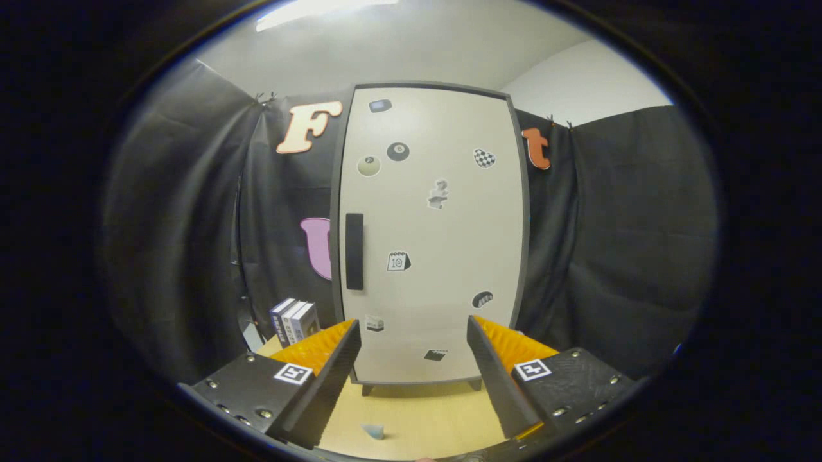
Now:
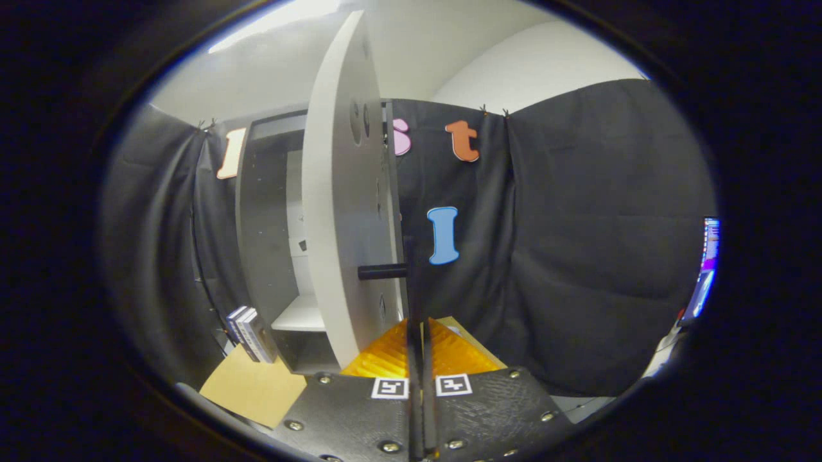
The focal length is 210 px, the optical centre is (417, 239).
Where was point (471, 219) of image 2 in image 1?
[540, 228]
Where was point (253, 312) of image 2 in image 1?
[302, 306]
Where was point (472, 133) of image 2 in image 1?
[544, 142]
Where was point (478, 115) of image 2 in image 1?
[546, 124]
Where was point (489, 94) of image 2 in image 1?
[549, 103]
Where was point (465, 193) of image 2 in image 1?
[537, 201]
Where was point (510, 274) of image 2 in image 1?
[565, 284]
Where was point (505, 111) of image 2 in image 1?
[568, 124]
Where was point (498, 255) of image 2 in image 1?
[558, 264]
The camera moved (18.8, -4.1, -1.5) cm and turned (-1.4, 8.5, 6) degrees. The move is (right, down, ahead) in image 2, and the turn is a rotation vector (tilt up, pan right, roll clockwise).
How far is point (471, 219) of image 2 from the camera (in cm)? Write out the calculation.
Same point in image 1: (540, 228)
Lens distortion: too large to triangulate
Estimated depth ≈ 101.7 cm
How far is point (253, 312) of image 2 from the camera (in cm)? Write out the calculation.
Same point in image 1: (302, 306)
Lens distortion: too large to triangulate
Estimated depth ≈ 58.8 cm
